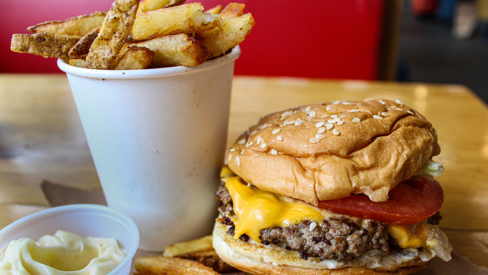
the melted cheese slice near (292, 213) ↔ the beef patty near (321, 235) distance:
1.9 centimetres
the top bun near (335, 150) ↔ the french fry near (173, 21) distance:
10.1 centimetres
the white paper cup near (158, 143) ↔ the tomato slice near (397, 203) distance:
12.9 centimetres
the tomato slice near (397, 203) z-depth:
26.4 centimetres
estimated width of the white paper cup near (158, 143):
9.6 centimetres
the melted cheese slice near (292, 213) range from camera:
27.0 centimetres
